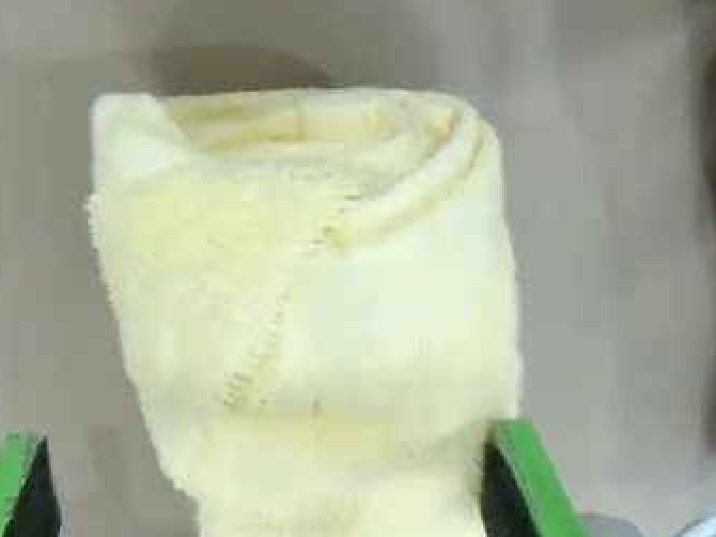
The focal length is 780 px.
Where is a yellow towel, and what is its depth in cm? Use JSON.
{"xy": [304, 244], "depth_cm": 12.1}
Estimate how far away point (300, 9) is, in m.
0.173
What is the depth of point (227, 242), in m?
0.123
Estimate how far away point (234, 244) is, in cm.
12.3
